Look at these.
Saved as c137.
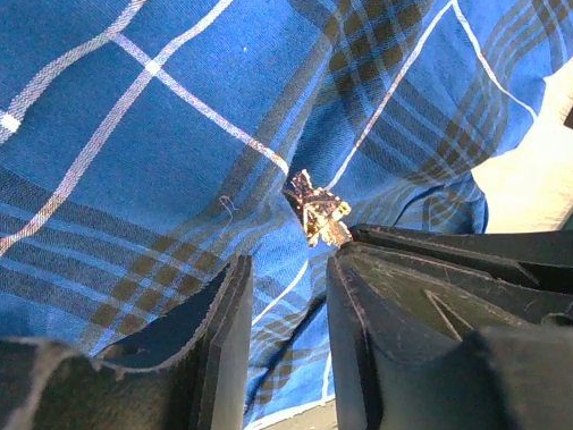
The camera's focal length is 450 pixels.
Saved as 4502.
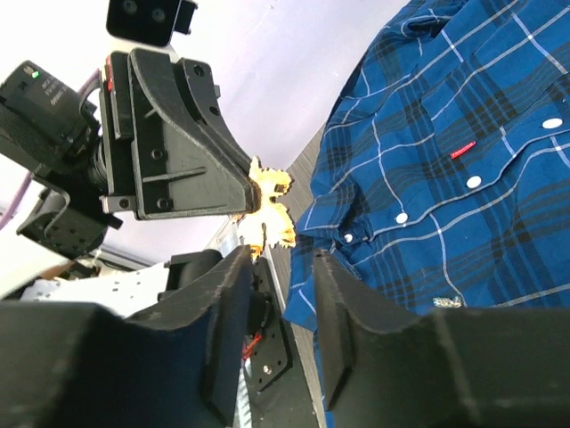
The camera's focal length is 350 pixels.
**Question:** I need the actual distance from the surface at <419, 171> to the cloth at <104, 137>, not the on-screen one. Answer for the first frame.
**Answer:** About 5.6 in.

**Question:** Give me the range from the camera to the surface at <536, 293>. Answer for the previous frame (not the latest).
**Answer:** The camera is 6.0 in from the surface at <536, 293>.

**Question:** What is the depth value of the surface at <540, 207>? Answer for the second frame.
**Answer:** 9.6 in, roughly.

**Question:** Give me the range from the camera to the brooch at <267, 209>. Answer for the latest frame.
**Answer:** It's roughly 6.5 in from the lens.

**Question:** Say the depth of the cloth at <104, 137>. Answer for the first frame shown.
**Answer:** Estimated at 4.9 in.

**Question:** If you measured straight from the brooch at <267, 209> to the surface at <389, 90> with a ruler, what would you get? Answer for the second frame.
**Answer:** roughly 15.6 in

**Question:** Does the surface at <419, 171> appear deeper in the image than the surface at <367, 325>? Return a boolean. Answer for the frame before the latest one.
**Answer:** true

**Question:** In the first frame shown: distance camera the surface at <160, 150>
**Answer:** It's about 5.3 in away.

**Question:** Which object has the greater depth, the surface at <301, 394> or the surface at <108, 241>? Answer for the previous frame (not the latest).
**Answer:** The surface at <301, 394> is further.

